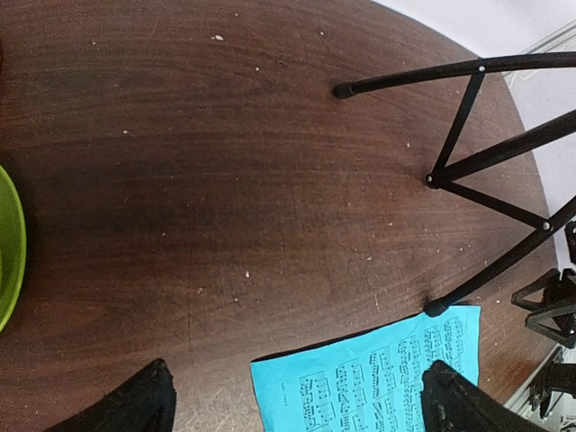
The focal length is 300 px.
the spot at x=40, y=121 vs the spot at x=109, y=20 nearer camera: the spot at x=40, y=121
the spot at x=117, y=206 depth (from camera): 20.0 cm
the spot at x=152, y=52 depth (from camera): 23.2 cm
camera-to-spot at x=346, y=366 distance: 25.1 cm
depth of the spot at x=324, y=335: 25.0 cm
